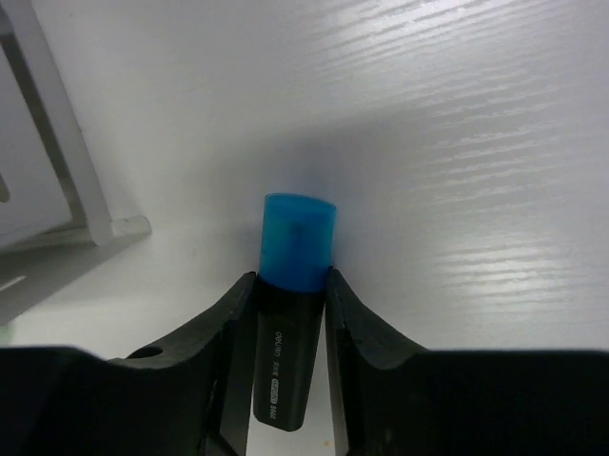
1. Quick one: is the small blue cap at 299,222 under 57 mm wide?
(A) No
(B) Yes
B
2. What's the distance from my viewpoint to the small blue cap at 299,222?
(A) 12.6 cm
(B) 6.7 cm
A
